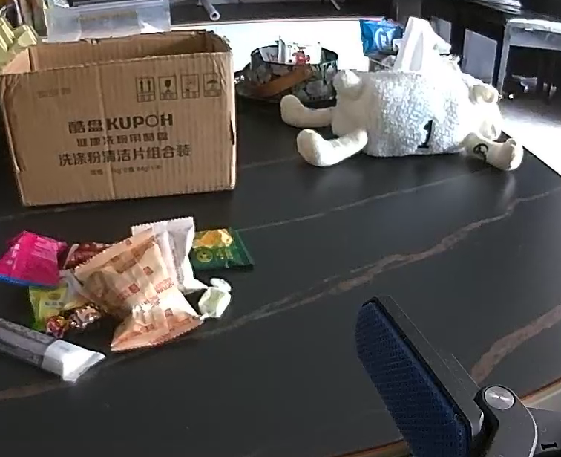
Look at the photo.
> Calculate the distance from the dark bench at pixel 539,33 to the open cardboard box at pixel 120,125.
(a) 1.860 meters
(b) 3.138 meters
a
> The spot at 513,67 and the spot at 61,296: distance?
(a) 1.234 meters
(b) 2.629 meters
b
> how far apart the spot at 120,258 and the spot at 59,80
(a) 0.301 meters
(b) 0.186 meters
(c) 0.115 meters
(d) 0.489 meters
b
